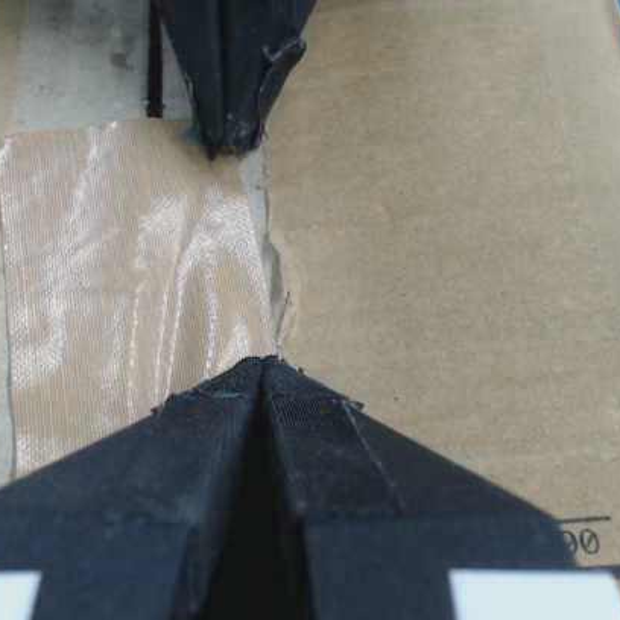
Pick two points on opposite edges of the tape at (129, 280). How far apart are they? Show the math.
True size ~ 4.3 cm
Edge pixels: (0, 302), (271, 288)
Size in the image = sqrt((271 - 0)**2 + (302 - 288)**2) = 271 px
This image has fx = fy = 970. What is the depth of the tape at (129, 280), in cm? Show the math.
Depth = focal length * true size / size in the image = 970 * 4.3 / 271 = 15.4 cm
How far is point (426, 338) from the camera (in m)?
0.15
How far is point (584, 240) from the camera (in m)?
0.15
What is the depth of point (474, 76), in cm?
17.1
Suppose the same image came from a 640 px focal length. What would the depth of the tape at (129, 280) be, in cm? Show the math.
Depth = focal length * true size / size in the image = 640 * 4.3 / 271 = 10.2 cm
